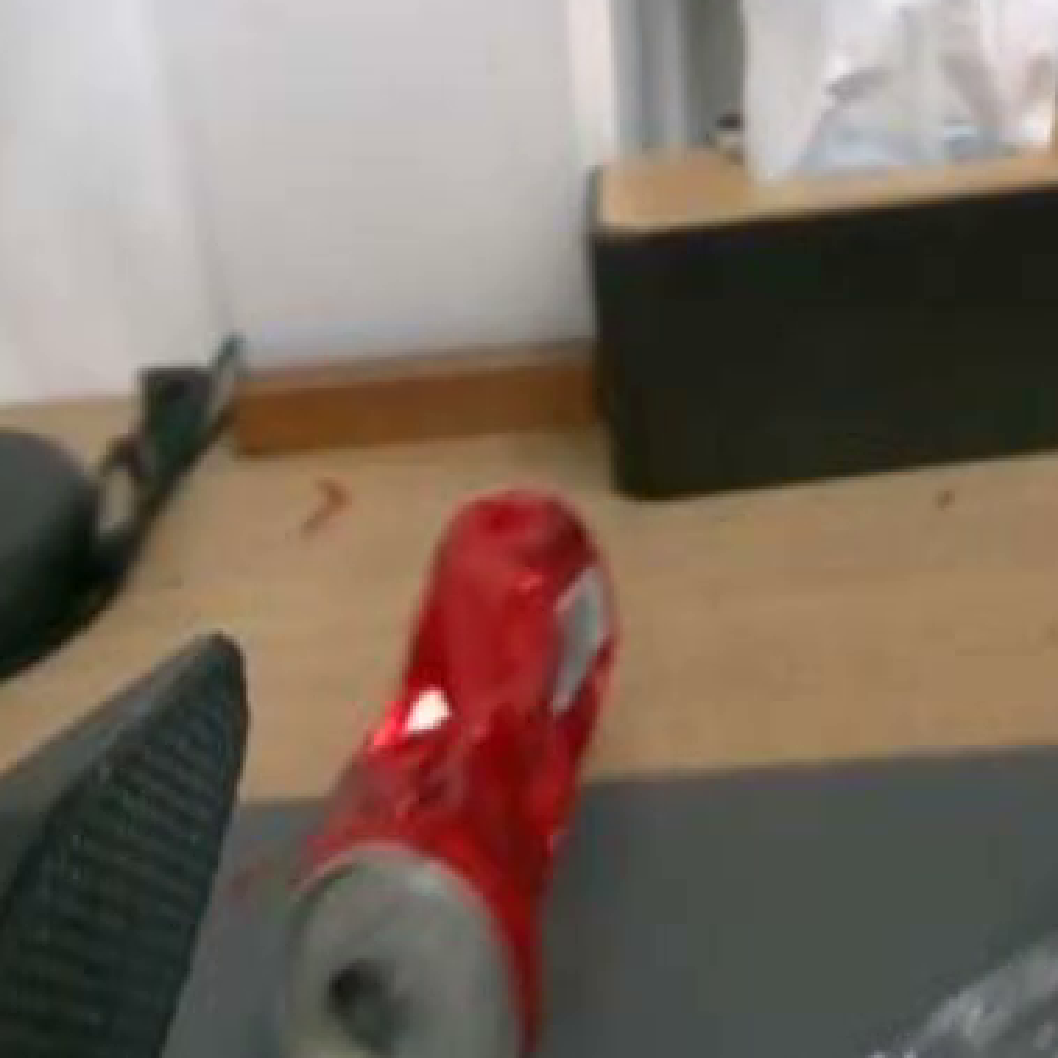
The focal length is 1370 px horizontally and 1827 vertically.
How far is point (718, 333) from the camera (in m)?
0.475
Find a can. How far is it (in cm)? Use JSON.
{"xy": [431, 858], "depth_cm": 27.2}
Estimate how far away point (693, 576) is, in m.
0.459
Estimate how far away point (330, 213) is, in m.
0.538
